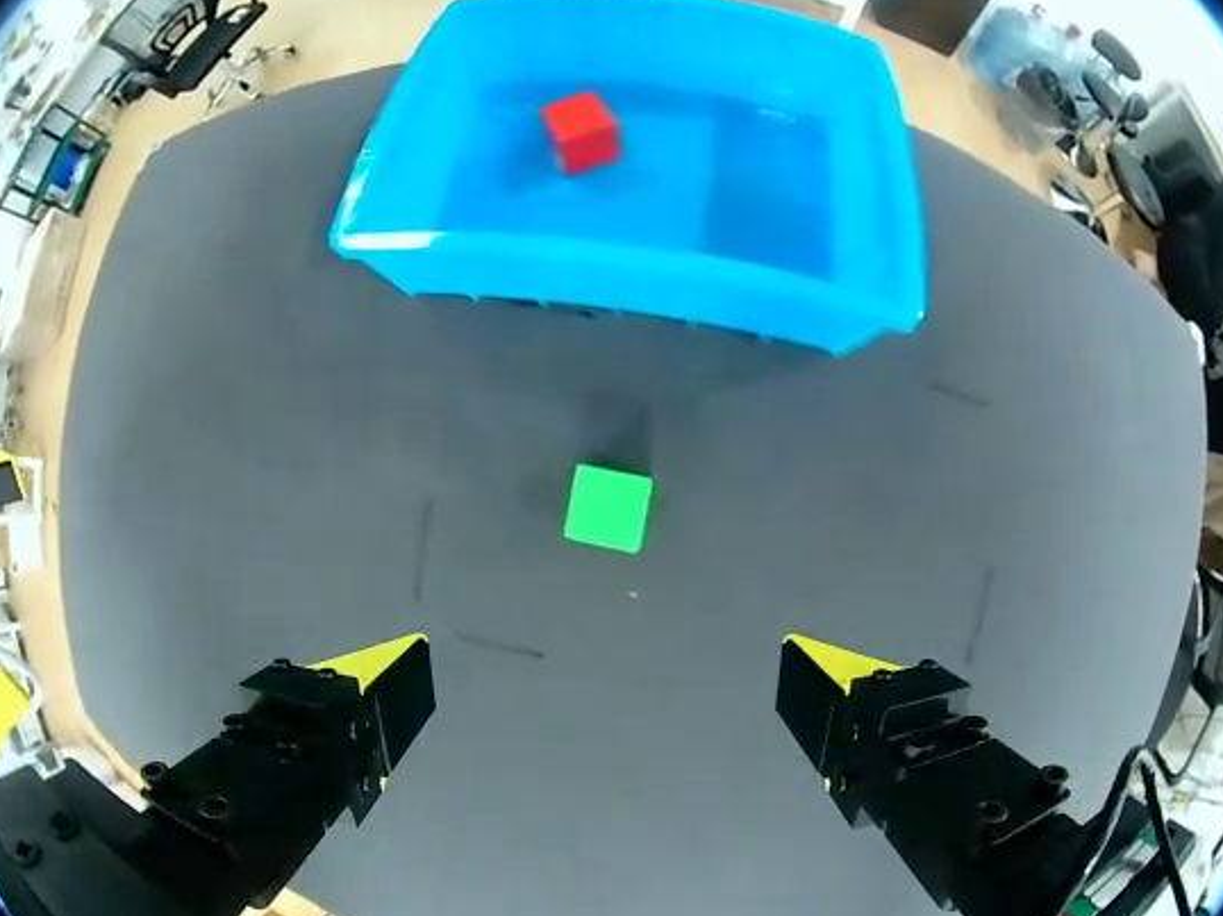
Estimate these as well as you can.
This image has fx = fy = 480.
Along the image's vertical axis, the blue plastic box @ (755, 210) is displaced from the green cube @ (610, 498) in this direction: up.
Seen from the camera, the offset of the green cube @ (610, 498) from the red cube @ (585, 130) is 1.3 cm right, 17.1 cm down and 0.2 cm forward.
